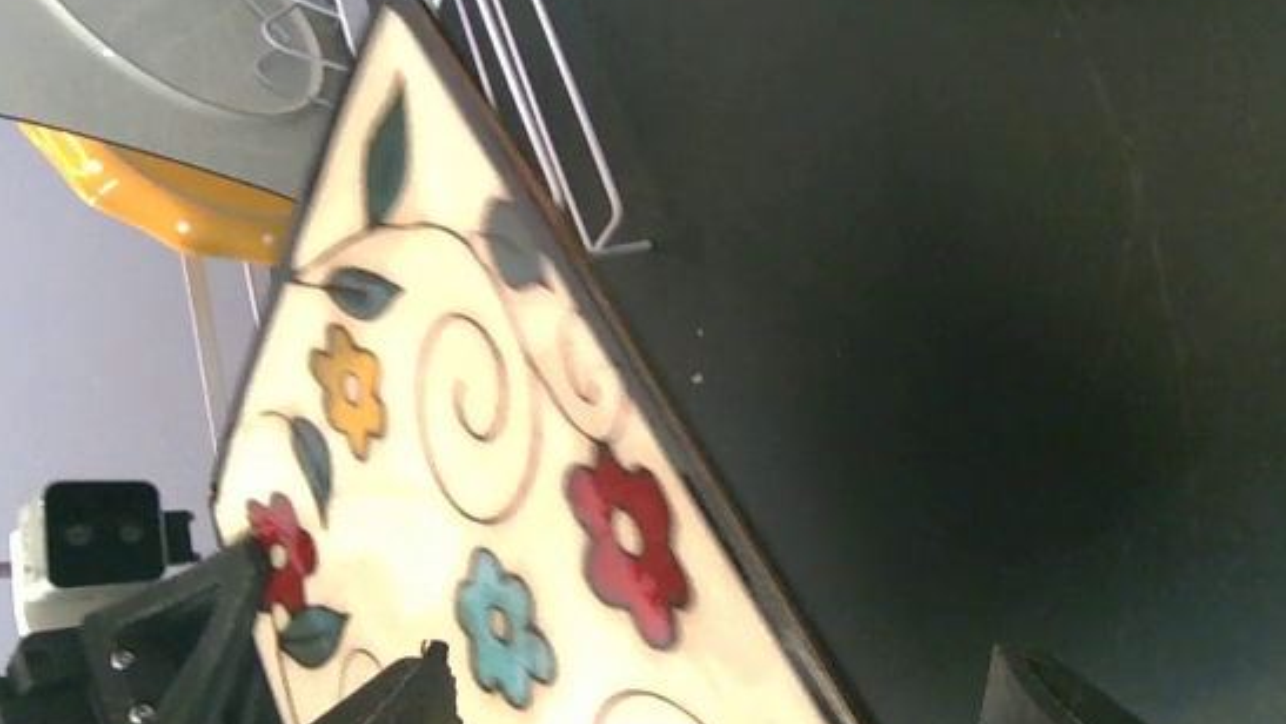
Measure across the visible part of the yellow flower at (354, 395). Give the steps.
Real size ≈ 3.2 cm
Endpoints: (331, 325), (371, 444)
Size in the image = √((371 − 331)² + (444 − 325)²) = 126 px
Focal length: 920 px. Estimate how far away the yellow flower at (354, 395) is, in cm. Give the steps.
Depth = focal length × real size ÷ size in the image = 920 × 3.2 ÷ 126 = 23.4 cm
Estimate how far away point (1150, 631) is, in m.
0.22
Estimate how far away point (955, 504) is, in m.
0.26
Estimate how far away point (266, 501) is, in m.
0.28
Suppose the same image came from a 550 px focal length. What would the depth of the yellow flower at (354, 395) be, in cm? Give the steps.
Depth = focal length × real size ÷ size in the image = 550 × 3.2 ÷ 126 = 14.0 cm
